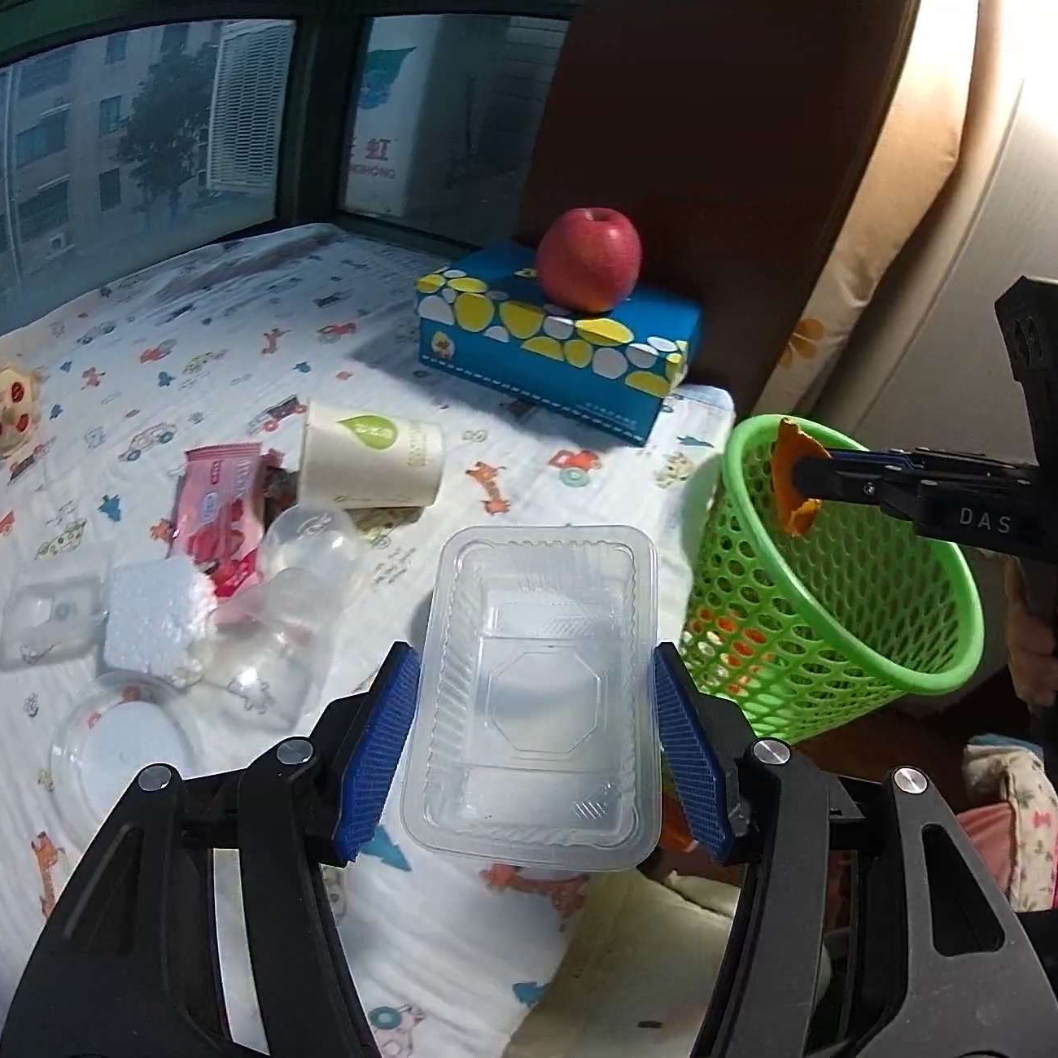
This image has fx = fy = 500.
* **true width of the paper cup (cm):** 5.5
* **nearest pick (the green basket, the white foam block):** white foam block
* **real distance the green basket at <813, 630> to the white foam block at <162, 604> (cm):** 36.5
* **distance from the white cartoon-print cloth at <212, 347> to the red apple at <587, 259> (cm):** 36.9
* **far object the red apple vs the paper cup:** red apple
